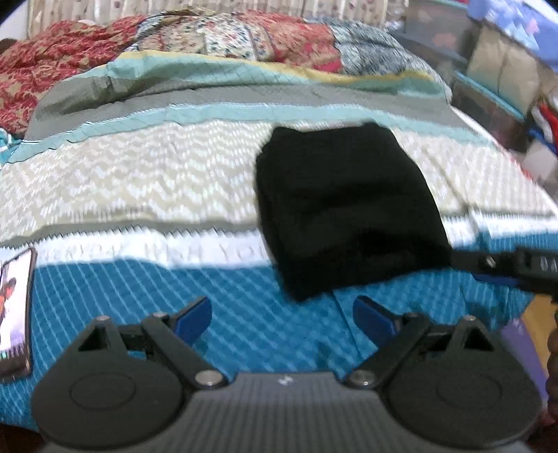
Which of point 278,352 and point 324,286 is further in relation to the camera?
point 324,286

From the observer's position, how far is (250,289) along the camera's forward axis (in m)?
0.230

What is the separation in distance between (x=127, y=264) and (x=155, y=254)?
0.031 m

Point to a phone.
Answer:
[16,310]

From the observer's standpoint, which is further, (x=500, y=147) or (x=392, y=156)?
(x=500, y=147)

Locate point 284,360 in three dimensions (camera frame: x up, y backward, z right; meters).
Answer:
(-0.088, -0.177, -0.002)

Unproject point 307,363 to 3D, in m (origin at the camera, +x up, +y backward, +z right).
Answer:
(-0.091, -0.177, 0.015)

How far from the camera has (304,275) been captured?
21.4 cm

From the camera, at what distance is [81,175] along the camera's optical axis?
302 mm

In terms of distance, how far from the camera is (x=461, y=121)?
2.183 ft

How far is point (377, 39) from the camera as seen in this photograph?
71.6cm

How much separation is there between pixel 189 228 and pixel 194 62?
1.637 ft

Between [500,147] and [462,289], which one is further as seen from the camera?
[500,147]

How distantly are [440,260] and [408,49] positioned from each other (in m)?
1.381

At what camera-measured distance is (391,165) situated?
0.842ft

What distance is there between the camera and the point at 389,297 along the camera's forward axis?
229 mm

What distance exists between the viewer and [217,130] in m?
0.420

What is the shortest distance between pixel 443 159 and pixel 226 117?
44.0cm
